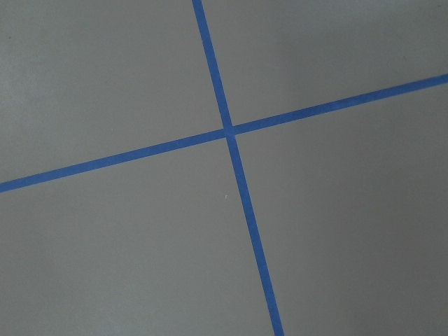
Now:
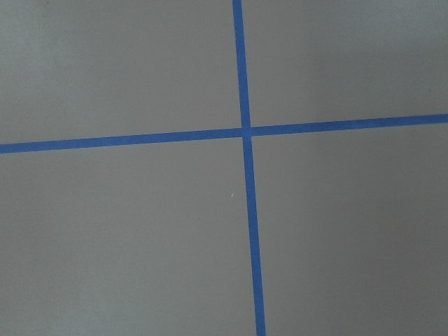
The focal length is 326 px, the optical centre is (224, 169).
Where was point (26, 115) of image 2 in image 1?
[8, 152]
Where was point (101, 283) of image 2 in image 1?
[111, 307]
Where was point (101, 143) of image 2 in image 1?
[86, 167]
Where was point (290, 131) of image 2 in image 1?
[273, 124]
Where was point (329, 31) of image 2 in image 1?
[294, 17]
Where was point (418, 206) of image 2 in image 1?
[413, 175]
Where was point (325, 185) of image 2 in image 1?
[316, 171]
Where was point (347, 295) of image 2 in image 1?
[357, 277]
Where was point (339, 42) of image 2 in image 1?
[306, 26]
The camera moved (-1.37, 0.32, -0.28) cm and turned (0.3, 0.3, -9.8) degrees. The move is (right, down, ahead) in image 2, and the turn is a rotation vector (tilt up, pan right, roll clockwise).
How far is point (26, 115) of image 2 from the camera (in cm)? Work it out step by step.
Same point in image 1: (8, 152)
Lens distortion: small
Corrected for the turn = (8, 152) rotated by (-0.3, -0.3, 9.8) degrees = (12, 117)
Shift in x = 12 - 26 = -14 px
Pixels from centre = 12 - 224 = -212 px
Depth = (focal length × move right - pixels from centre × move ahead) / shift = (326 × (-1.37) - (-212) × (-0.28)) / (-14) = (-446.62 - 59.36) / (-14) = -505.98 / (-14) = 36.1 cm
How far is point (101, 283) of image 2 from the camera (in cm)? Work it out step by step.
Same point in image 1: (111, 307)
Lens distortion: small
Corrected for the turn = (111, 307) rotated by (-0.3, -0.3, 9.8) degrees = (87, 288)
Shift in x = 87 - 101 = -14 px
Pixels from centre = 87 - 224 = -137 px
Depth = (focal length × move right - pixels from centre × move ahead) / shift = (326 × (-1.37) - (-137) × (-0.28)) / (-14) = (-446.62 - 38.36) / (-14) = -484.98 / (-14) = 34.6 cm
